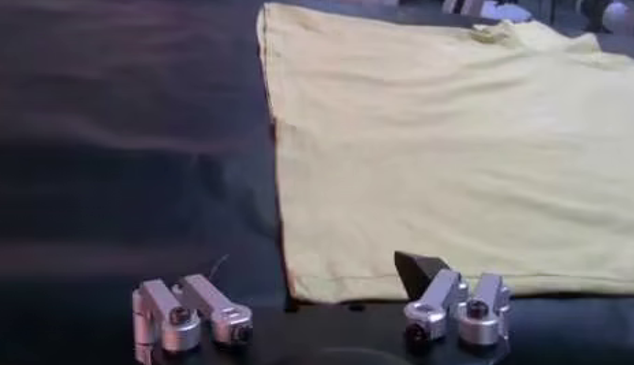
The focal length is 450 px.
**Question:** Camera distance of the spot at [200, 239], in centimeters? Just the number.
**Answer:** 27

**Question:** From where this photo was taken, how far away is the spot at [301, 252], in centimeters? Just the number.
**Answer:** 28

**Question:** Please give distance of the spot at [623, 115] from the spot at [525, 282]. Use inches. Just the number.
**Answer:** 13

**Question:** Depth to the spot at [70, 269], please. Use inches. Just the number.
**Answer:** 9

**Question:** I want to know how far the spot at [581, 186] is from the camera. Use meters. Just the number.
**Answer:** 0.39

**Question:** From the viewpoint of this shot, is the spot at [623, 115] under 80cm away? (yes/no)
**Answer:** yes

